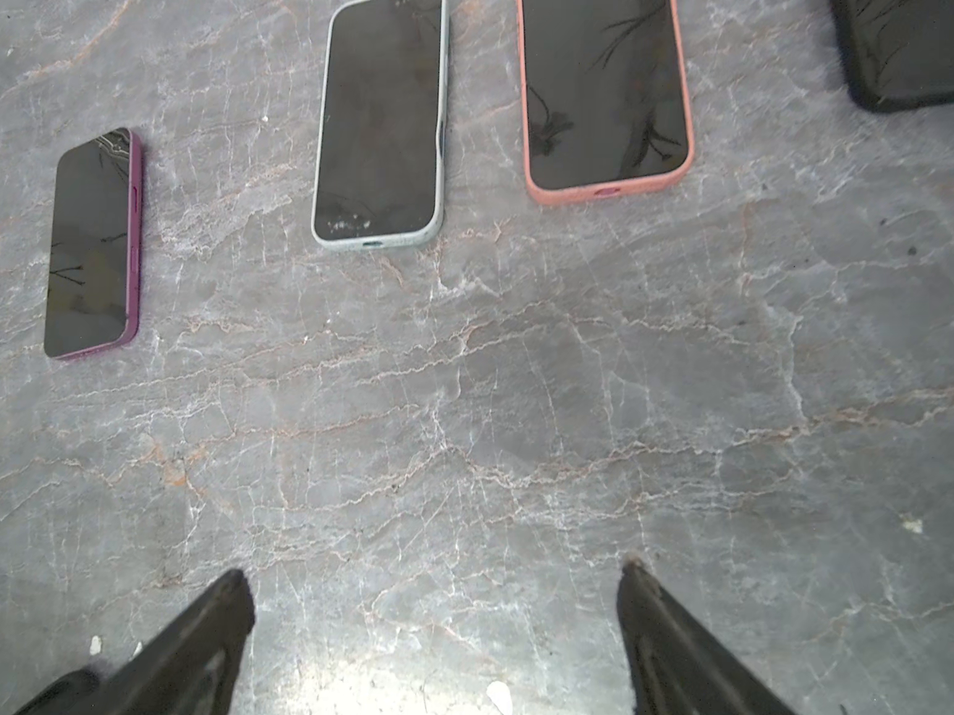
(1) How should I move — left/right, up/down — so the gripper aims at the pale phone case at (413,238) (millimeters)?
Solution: left: 6 millimetres and up: 40 millimetres
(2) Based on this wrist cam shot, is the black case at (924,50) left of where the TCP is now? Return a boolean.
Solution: false
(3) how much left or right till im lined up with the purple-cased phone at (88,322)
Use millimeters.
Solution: left: 217 millimetres
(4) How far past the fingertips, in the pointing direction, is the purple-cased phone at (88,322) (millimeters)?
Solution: 190 millimetres
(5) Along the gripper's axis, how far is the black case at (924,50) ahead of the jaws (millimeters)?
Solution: 143 millimetres
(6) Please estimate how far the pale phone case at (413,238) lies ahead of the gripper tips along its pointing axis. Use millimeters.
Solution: 159 millimetres
